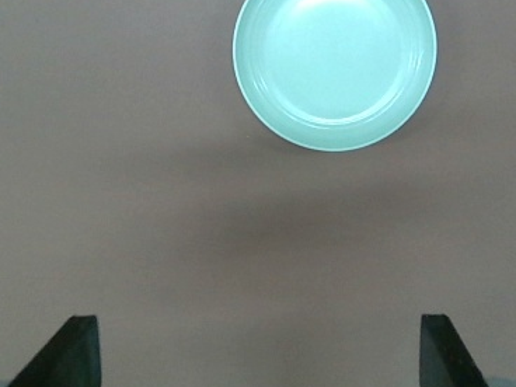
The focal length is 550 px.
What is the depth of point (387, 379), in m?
0.624
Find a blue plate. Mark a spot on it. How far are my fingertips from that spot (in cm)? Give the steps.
Where the fingertips would meet: pixel (261, 326), depth ≈ 16.4 cm
Blue plate: pixel (334, 44), depth ≈ 54.3 cm
Forward = object depth − fingertip depth = 54.3 − 16.4 = 37.9 cm
Right of the fingertips ≈ 4.9 cm
Down from the fingertips ≈ -13.9 cm
Total distance = √(forward² + right² + down²) = √(37.9² + 4.9² + (-13.9)²) = 40.7 cm
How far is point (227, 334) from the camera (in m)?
0.613
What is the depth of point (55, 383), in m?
0.122
